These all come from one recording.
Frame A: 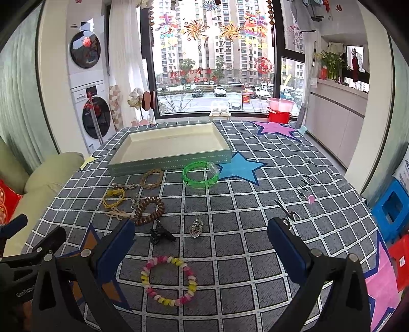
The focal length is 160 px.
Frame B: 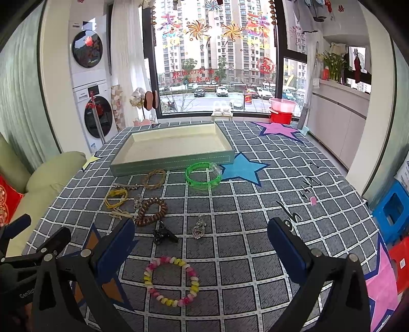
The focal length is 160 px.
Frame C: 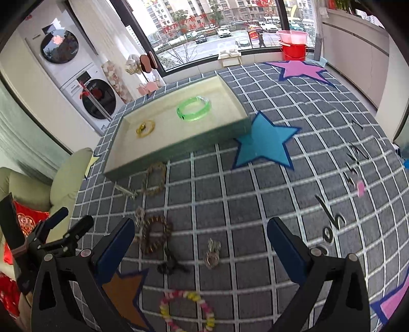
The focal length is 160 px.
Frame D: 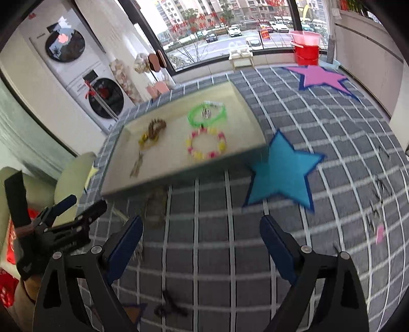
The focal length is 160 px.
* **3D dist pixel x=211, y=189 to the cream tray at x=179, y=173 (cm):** 4.7
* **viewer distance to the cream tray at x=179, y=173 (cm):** 20.4
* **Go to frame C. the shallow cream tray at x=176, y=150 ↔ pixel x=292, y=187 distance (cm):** 17.9
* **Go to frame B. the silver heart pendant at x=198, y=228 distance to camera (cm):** 21.9
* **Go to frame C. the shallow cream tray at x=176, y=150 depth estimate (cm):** 25.0
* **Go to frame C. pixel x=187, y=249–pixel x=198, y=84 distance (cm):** 36.0
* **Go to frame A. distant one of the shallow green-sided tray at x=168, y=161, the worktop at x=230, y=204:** shallow green-sided tray
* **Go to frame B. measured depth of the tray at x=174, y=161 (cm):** 33.1
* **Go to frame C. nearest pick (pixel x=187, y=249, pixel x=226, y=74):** pixel x=187, y=249
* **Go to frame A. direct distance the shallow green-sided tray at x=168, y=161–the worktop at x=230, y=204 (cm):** 16.0
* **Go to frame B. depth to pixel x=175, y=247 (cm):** 19.6
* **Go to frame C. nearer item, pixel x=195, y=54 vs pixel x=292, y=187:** pixel x=292, y=187
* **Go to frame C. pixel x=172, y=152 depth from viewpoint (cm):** 25.0
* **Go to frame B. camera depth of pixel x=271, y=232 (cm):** 9.2
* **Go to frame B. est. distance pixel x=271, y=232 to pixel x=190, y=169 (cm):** 25.4
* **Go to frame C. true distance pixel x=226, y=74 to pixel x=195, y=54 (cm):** 174.0
